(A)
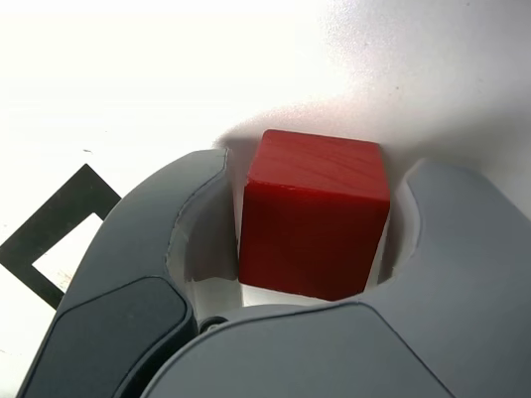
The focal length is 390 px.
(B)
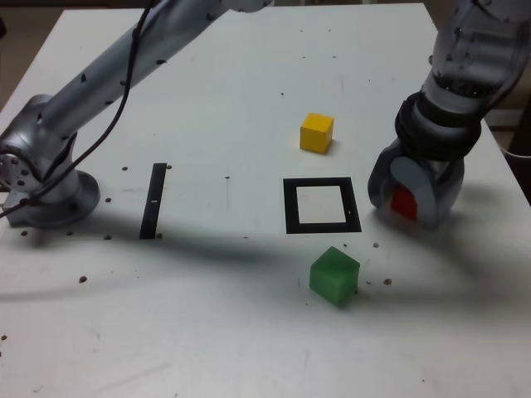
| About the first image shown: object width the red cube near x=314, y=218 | 4.0 centimeters |
